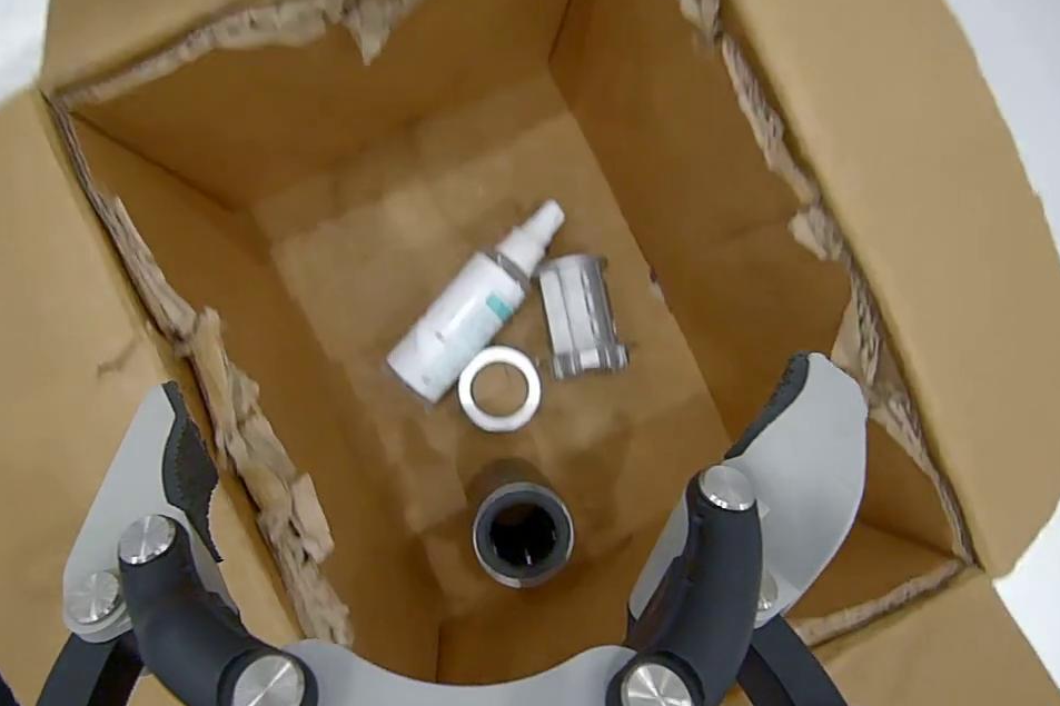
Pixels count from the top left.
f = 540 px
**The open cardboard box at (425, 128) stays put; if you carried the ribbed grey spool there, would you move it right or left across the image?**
left

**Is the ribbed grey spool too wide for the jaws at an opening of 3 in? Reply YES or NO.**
NO

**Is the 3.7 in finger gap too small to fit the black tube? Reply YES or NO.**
NO

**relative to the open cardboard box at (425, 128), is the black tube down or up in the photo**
down

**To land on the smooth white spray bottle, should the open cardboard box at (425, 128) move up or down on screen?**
down

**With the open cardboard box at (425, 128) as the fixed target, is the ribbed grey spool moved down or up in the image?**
up

